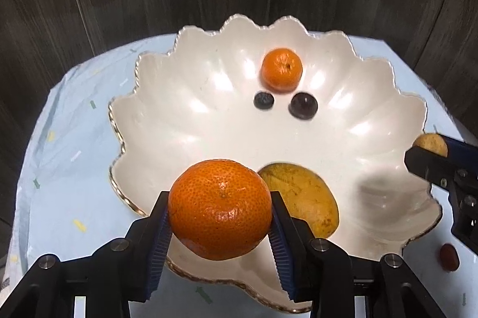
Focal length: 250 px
**Question:** with the white scalloped bowl at (189, 111) as reference, is the orange at (218, 203) up or down in the image
Answer in JSON.
**Answer:** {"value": "down"}

**Question:** Is the gripper opening of 3 centimeters wide enough to fit around the orange at (218, 203)? Answer in JSON.
**Answer:** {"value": false}

**Question:** To get the orange at (218, 203) over to the white scalloped bowl at (189, 111), would it have to move closer to the camera or farther from the camera? Answer in JSON.
**Answer:** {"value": "farther"}

